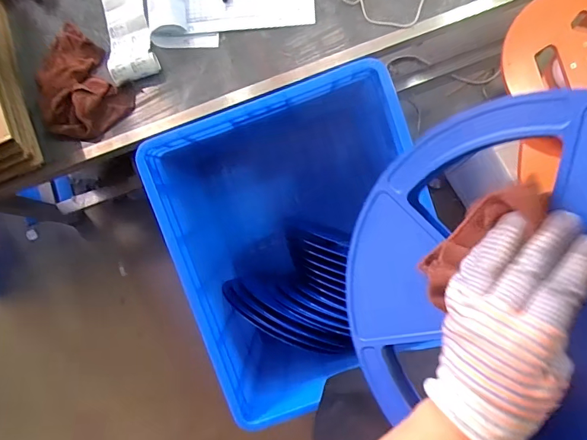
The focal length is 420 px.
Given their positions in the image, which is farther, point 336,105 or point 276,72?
point 336,105

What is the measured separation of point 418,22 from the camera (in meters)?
0.814

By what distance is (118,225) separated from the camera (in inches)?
49.51

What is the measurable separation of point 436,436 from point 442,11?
776 millimetres

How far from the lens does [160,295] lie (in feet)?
4.354

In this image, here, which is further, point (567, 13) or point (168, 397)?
point (168, 397)

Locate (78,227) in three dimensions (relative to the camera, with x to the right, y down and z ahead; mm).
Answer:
(-629, 22, 1236)

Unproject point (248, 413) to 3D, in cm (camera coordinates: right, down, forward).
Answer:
(-8.7, 37.6, 82.0)

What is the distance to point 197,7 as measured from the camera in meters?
0.849

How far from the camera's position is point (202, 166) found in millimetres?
1086

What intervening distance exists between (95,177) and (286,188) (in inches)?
20.64

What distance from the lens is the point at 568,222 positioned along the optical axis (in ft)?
0.878

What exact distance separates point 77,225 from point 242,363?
0.679 meters

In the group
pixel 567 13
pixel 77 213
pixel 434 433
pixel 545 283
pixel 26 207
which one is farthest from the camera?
pixel 77 213

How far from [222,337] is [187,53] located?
1.888 ft

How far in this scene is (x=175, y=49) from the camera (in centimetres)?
84.8

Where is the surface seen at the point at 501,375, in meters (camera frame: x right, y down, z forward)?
(0.127, 0.094, 0.257)

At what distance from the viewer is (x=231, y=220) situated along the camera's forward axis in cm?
113.0

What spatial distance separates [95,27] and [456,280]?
2.887 ft

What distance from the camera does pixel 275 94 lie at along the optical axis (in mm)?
795

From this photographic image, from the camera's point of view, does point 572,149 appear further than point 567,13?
No

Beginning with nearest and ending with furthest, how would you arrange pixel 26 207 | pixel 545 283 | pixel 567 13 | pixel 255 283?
pixel 545 283 < pixel 567 13 < pixel 255 283 < pixel 26 207

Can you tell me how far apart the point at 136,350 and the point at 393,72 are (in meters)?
1.151
